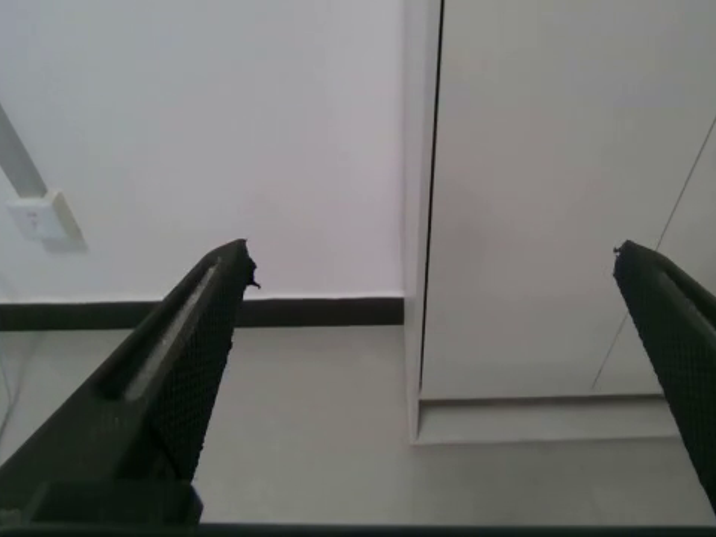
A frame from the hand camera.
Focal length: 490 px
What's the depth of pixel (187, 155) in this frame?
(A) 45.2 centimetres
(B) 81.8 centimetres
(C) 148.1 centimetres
B
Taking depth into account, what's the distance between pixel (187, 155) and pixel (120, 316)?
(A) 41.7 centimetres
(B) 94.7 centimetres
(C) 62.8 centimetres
A
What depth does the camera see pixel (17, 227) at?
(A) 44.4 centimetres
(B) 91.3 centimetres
B
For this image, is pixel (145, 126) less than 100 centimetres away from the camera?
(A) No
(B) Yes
B
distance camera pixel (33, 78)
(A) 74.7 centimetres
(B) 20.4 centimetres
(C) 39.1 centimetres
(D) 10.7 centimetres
A
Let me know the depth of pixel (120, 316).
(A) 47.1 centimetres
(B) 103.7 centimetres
B
